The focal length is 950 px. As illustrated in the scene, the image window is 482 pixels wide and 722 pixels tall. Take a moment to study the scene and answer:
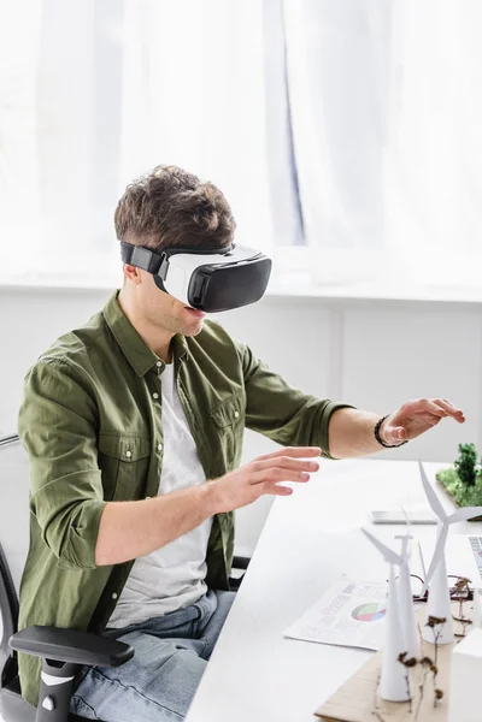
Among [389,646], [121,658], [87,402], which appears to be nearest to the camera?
[389,646]

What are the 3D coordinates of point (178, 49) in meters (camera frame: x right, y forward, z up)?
(-0.20, 3.03, 1.00)

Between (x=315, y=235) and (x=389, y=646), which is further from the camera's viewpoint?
(x=315, y=235)

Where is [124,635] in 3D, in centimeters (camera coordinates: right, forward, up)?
(-21, 169, -49)

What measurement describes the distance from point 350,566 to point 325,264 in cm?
146

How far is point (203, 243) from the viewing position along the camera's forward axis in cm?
177

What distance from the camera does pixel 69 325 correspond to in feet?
10.6

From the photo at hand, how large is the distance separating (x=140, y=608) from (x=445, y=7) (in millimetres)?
2118

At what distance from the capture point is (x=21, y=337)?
128 inches

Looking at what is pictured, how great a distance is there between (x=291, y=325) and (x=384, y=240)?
42cm

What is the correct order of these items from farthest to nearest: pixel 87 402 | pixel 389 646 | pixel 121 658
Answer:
pixel 87 402 → pixel 121 658 → pixel 389 646

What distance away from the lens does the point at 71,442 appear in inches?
64.5

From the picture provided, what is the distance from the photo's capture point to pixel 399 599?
48.8 inches

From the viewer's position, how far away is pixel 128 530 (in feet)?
5.02

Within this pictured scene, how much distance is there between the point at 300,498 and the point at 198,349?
48 centimetres

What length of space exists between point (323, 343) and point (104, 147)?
976 mm

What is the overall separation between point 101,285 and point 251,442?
732mm

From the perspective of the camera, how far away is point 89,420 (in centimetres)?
171

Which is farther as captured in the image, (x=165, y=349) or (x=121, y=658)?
(x=165, y=349)

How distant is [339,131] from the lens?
3018 mm

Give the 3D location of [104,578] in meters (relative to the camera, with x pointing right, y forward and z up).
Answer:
(-0.24, 1.68, -0.39)

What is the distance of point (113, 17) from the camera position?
307 centimetres

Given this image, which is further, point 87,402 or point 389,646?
point 87,402
